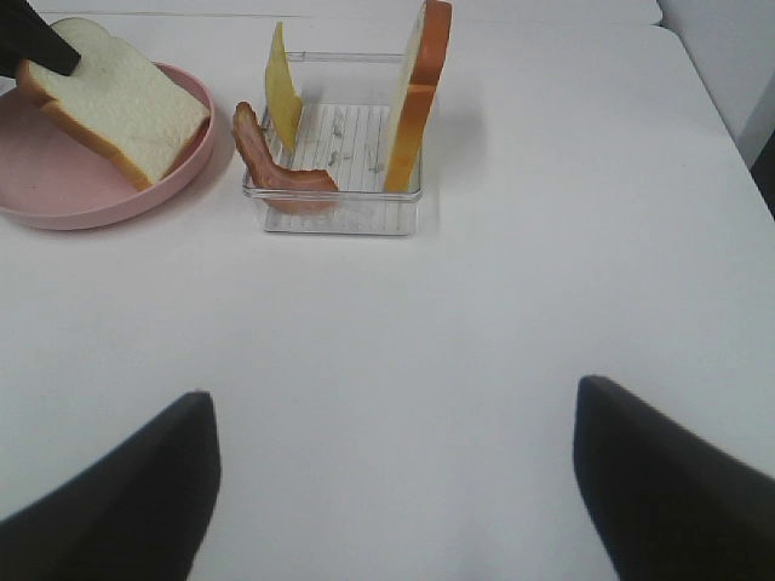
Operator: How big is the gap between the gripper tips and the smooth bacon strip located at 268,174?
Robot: 35.5 centimetres from the fingertips.
